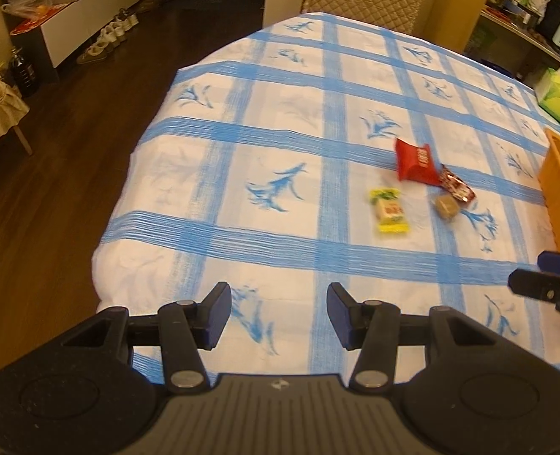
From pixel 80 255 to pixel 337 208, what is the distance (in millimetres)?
1051

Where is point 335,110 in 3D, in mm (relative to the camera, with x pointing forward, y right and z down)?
(349, 66, -138)

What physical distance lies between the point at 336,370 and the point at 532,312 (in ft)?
0.741

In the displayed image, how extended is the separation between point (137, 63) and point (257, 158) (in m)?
1.796

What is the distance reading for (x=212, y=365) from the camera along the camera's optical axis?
0.202 meters

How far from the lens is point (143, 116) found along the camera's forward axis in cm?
135.2

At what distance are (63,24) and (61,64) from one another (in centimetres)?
28.1

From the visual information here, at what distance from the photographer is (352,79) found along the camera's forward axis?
0.389 metres

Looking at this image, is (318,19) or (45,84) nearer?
(318,19)

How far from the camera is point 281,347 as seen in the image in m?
0.214

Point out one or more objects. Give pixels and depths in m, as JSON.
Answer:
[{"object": "red packet", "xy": [414, 160], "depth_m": 0.283}, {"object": "yellow-green candy", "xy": [390, 211], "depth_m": 0.269}]

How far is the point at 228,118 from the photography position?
1.061 feet

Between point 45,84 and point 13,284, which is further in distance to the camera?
point 45,84

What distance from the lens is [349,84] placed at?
381 millimetres

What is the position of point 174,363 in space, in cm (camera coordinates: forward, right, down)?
(6.7, -2.5, 3.2)

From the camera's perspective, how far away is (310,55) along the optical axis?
410mm

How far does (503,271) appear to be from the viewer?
263 mm

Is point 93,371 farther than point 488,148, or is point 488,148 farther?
point 488,148
